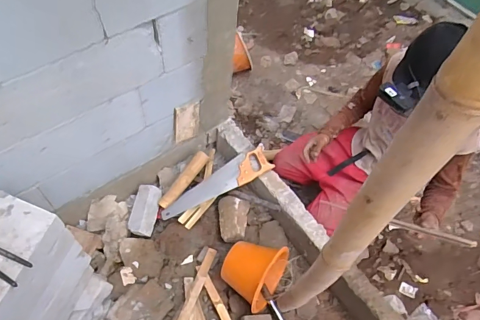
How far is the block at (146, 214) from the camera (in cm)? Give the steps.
Endpoints: (153, 185), (137, 235)
True size: about 21.1 cm
Size in the image = sqrt((153 - 137)^2 + (235 - 185)^2) = 52 px
Focal length: about 390 px
Depth = focal length * true size / size in the image = 390 * 21.1 / 52 = 158.2 cm
